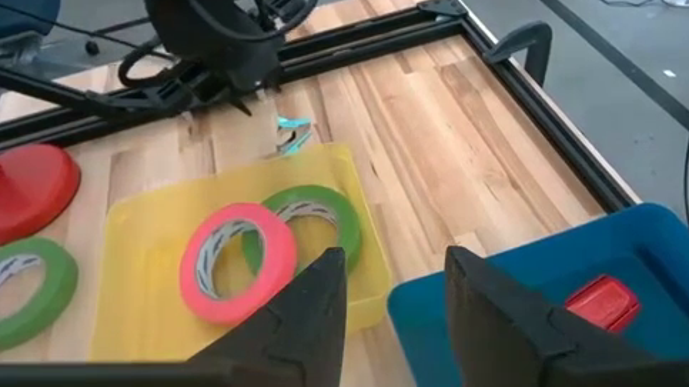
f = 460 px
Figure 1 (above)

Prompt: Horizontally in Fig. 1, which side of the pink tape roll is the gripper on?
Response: right

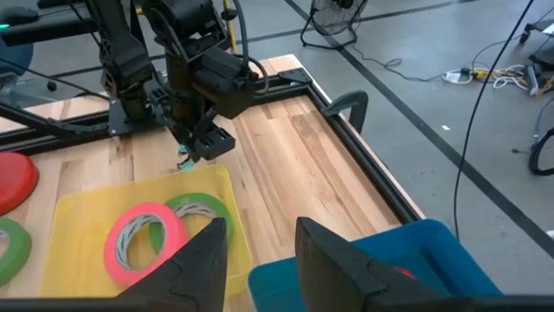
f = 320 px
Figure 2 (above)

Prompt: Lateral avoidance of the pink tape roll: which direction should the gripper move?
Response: right

